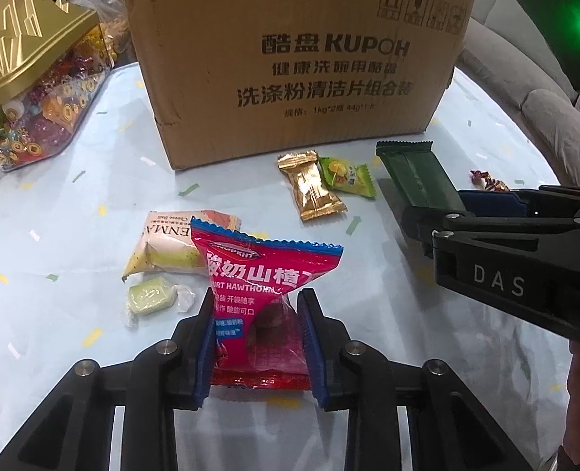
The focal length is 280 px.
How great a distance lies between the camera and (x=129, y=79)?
0.27 m

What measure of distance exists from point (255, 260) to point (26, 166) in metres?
0.29

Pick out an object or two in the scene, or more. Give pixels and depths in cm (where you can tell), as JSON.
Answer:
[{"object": "white-orange packet", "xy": [173, 244], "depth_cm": 13.0}, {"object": "gold-lidded clear candy box", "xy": [28, 89]}, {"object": "red hawthorn snack packet", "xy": [264, 275], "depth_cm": 9.5}, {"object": "pale green candy", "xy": [150, 298], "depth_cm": 13.4}]

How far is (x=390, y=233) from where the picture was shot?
0.18 metres

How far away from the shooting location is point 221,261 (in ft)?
0.30

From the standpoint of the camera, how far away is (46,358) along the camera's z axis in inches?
4.33

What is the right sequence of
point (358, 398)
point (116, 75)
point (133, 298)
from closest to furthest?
point (358, 398) < point (133, 298) < point (116, 75)

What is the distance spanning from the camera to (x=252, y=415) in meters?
0.12

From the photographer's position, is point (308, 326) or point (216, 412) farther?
point (216, 412)

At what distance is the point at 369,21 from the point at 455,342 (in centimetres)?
19.8

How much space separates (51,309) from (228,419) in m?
0.13

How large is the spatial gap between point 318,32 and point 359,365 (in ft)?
0.52

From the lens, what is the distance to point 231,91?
145mm

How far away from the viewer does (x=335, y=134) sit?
0.672 ft

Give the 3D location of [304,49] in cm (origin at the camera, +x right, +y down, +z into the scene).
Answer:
(1.1, -10.6, 13.4)

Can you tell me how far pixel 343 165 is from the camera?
0.18 metres

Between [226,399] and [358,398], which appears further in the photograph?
[226,399]

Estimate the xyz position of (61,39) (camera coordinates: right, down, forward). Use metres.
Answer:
(-0.218, -0.193, 0.150)
